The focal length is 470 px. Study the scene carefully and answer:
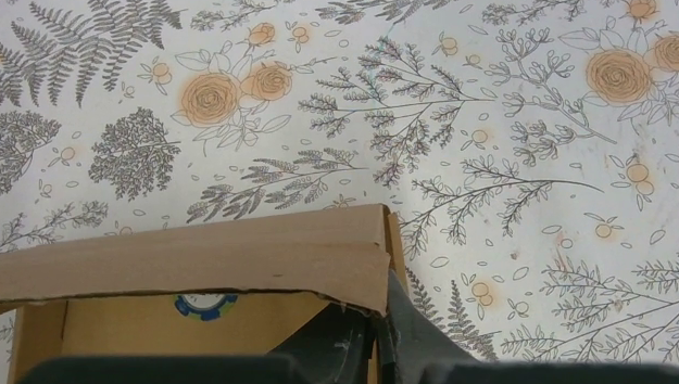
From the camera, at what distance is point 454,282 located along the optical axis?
0.840 ft

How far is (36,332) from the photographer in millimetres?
270

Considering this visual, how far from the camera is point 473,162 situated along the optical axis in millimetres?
279

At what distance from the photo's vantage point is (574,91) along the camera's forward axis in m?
0.29

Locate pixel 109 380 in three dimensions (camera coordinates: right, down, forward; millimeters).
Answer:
(-16, 14, 34)

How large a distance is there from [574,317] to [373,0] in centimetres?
24.1

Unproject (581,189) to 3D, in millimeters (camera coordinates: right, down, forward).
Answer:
(141, -2, 264)

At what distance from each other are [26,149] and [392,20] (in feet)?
0.84

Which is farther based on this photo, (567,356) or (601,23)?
(601,23)

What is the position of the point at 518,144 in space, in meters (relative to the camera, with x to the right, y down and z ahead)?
(0.109, -0.029, 0.279)

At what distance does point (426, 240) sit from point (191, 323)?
0.14 meters

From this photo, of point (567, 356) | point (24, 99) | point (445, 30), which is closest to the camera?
point (567, 356)

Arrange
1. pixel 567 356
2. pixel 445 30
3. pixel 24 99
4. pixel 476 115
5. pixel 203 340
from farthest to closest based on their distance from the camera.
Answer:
pixel 24 99
pixel 445 30
pixel 476 115
pixel 203 340
pixel 567 356

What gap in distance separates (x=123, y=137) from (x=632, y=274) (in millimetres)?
321

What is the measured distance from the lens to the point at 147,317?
0.27 m

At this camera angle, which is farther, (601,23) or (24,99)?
(24,99)

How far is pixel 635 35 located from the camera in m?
0.29

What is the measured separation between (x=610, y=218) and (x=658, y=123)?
0.07 meters

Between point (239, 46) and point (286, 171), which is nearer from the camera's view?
point (286, 171)

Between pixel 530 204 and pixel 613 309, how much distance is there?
7.2cm

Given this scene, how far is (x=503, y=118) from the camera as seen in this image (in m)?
0.29

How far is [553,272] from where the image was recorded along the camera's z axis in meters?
0.25

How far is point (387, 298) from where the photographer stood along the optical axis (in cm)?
11.2
